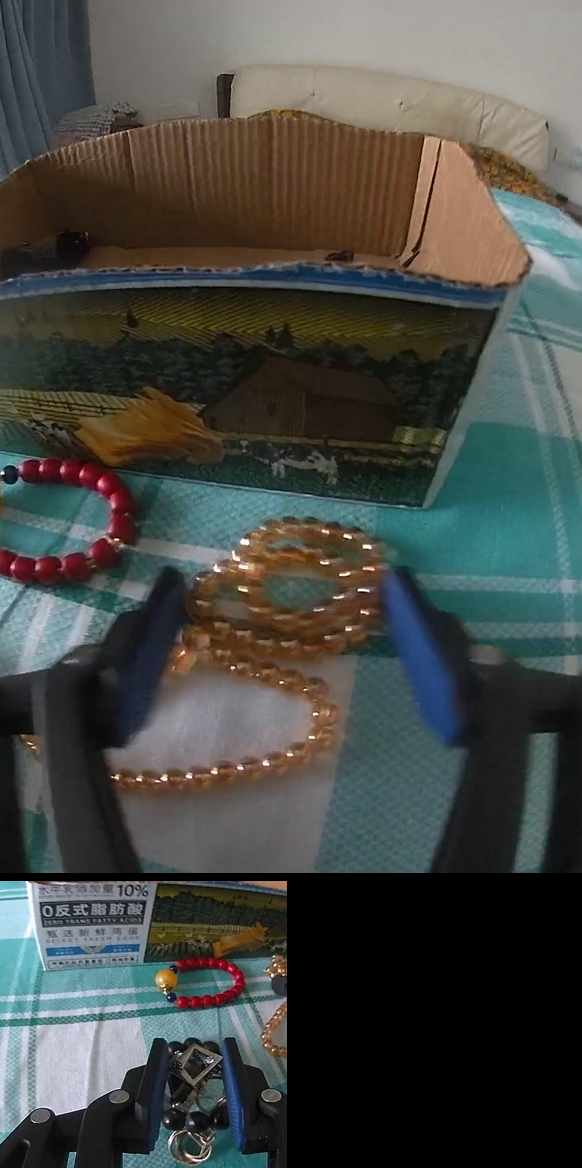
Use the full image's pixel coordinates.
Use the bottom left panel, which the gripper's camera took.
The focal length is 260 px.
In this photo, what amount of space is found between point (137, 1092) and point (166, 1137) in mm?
75

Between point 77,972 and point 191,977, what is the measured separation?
9.8cm

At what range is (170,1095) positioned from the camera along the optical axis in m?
0.119

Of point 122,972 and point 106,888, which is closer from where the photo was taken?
point 106,888

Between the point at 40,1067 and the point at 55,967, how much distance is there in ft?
0.284

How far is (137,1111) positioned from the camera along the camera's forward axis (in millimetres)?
81

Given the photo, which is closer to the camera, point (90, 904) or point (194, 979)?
point (90, 904)

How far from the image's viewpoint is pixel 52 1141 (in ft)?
0.230

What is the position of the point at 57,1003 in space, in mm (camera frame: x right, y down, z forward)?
(-66, -14, 193)

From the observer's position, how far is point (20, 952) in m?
0.218

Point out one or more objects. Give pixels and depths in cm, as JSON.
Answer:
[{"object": "cardboard box", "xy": [153, 885], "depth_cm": 15.9}]

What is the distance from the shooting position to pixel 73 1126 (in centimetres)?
7.9

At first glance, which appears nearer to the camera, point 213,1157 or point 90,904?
point 213,1157

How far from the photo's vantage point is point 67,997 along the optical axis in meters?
0.198

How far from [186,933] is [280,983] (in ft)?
0.309

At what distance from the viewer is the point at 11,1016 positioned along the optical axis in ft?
0.598

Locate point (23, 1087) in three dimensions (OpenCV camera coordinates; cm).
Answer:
(-7.8, 4.2, 15.5)

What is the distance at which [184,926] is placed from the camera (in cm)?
19.6
